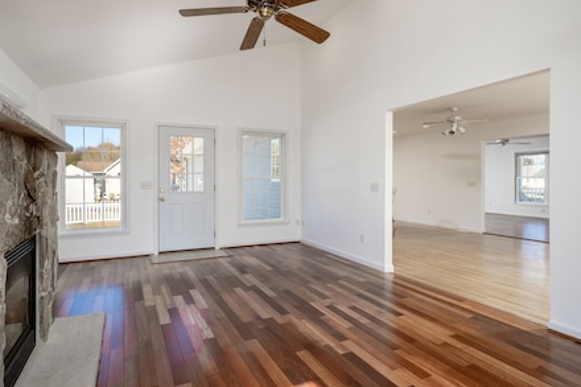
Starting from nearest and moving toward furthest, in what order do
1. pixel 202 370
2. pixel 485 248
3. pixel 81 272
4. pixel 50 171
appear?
pixel 202 370 < pixel 50 171 < pixel 81 272 < pixel 485 248

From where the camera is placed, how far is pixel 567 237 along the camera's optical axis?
2.70 meters

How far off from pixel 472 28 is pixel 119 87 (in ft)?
15.2

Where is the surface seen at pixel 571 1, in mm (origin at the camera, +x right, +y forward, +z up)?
(2129, 2565, 1464)

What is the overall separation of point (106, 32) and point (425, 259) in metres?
5.09

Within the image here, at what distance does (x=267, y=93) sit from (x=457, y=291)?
169 inches

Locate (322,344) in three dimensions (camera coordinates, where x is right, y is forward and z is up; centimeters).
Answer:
(23, 250, -110)

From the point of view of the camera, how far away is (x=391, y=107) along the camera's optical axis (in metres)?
4.24

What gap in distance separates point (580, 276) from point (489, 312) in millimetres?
777

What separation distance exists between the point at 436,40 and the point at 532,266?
11.0ft

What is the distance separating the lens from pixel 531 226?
28.3 feet

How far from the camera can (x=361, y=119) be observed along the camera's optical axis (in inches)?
187

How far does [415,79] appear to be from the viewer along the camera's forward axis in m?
3.88

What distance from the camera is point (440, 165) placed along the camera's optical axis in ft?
28.6

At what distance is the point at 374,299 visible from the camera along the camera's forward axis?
343cm

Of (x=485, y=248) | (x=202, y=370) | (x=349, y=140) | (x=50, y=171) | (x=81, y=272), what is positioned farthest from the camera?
(x=485, y=248)

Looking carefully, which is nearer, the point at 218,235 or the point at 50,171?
the point at 50,171

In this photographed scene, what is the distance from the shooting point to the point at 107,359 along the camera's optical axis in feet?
7.37

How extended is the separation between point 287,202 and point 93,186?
10.6 feet

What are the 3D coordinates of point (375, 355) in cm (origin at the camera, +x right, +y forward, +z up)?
(57, 234, -110)

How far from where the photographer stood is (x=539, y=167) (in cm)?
1065

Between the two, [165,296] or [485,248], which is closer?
[165,296]

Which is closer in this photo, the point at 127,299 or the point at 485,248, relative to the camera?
the point at 127,299
